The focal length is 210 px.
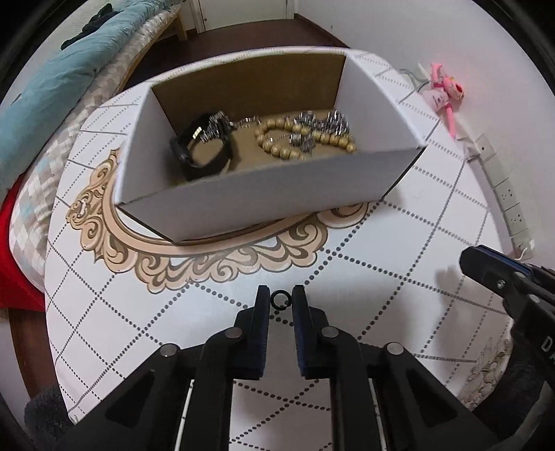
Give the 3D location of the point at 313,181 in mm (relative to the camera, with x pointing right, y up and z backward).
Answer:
(19, 30, -115)

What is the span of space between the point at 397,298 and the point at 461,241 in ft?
0.326

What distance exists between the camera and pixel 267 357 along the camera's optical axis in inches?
5.13

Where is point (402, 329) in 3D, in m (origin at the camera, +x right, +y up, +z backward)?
(0.096, -0.073, -0.133)

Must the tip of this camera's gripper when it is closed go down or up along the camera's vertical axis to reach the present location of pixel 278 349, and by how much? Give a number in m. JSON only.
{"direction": "down", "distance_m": 0.044}

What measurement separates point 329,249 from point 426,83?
0.806 metres

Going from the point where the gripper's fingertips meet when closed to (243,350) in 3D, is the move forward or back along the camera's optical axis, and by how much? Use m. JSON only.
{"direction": "back", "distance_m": 0.064}

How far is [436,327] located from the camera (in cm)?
13.1

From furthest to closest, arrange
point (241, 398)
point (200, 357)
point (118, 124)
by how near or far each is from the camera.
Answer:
point (118, 124)
point (241, 398)
point (200, 357)

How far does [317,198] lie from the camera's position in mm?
138

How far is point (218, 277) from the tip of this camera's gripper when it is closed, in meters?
0.047

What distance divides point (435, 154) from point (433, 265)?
0.132 meters

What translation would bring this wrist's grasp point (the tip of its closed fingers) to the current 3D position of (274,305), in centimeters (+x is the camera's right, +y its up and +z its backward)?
(-0.3, -1.3, -1.1)

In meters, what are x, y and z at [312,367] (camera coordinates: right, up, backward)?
(0.011, -0.044, -0.061)

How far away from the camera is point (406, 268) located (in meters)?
0.147

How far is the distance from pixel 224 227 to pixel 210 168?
0.047 metres

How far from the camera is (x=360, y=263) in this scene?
0.149 metres

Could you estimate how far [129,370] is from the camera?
0.397ft

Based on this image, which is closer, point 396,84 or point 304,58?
point 304,58

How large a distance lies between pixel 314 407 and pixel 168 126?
26.5cm

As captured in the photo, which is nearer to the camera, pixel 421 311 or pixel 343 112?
pixel 421 311

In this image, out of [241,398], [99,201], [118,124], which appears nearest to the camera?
[241,398]

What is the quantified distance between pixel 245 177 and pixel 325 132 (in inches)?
4.80

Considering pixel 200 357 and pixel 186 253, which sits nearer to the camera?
pixel 200 357

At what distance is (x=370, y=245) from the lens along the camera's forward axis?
0.503 ft

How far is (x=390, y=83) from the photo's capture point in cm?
22.3

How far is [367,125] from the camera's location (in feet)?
0.489
